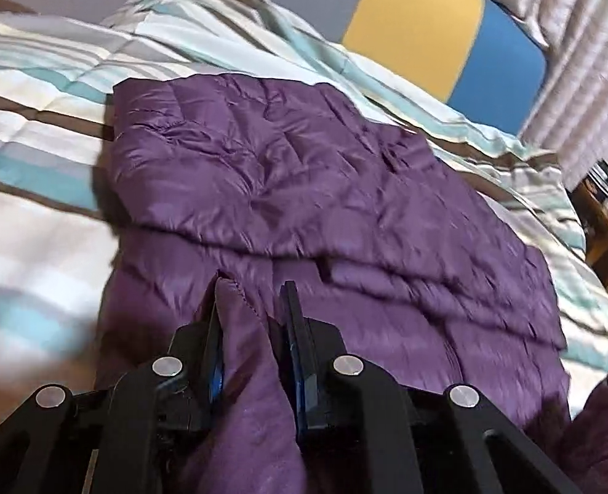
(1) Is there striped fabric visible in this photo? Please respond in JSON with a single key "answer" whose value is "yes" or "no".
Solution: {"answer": "yes"}
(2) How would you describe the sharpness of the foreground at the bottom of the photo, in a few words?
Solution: Somewhat soft and slightly blurred
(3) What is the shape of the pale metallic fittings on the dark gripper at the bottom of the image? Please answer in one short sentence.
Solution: The pale metallic fittings are round.
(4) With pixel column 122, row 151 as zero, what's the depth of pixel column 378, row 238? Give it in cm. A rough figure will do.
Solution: 5 centimeters
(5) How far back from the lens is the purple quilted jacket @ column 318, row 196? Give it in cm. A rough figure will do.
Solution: 29 centimeters
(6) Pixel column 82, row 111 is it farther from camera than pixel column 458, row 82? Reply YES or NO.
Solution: NO
